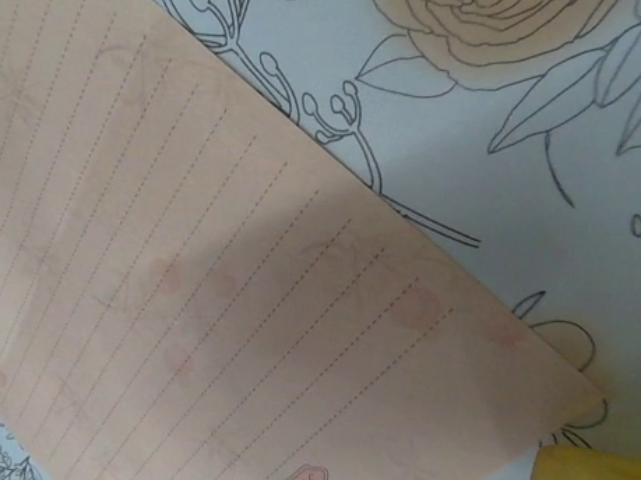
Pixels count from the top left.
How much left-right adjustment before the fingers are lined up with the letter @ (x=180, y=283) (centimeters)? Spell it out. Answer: left: two centimetres
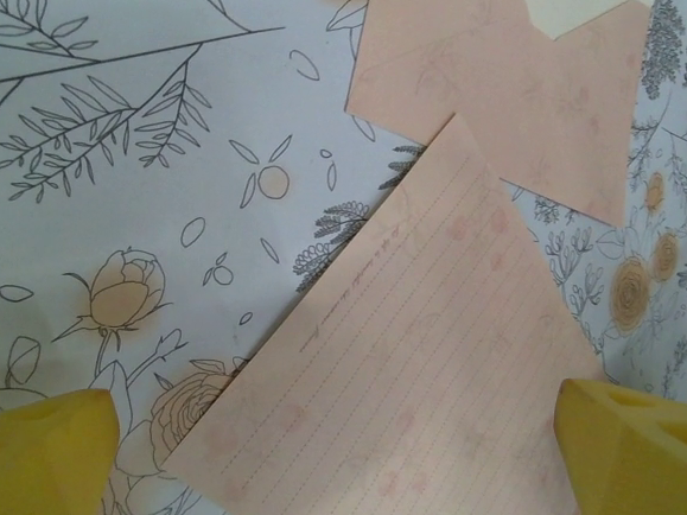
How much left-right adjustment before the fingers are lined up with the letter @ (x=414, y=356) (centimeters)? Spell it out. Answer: right: three centimetres
